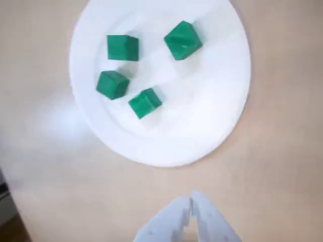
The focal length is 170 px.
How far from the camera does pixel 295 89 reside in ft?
0.532

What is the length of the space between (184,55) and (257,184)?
0.162m

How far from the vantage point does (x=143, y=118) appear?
8.33 inches

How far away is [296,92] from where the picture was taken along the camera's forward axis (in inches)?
6.40

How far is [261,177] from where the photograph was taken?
19.4cm

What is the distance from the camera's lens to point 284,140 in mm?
178

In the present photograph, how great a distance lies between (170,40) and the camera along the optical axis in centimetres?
16.2

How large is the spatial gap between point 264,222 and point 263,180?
0.189 feet

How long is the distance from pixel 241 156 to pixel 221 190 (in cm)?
5.0

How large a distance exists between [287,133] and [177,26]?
149 millimetres

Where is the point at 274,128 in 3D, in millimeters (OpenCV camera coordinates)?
(128, -4, 177)

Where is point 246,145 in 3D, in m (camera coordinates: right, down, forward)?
(0.106, 0.015, 0.188)

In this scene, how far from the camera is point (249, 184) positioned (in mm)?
199

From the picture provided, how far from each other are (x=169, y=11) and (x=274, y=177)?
20.5cm

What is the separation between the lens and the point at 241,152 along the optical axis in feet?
0.626

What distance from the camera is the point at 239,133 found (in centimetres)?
18.7

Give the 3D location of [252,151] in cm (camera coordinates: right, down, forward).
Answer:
(11.3, 2.0, 18.8)
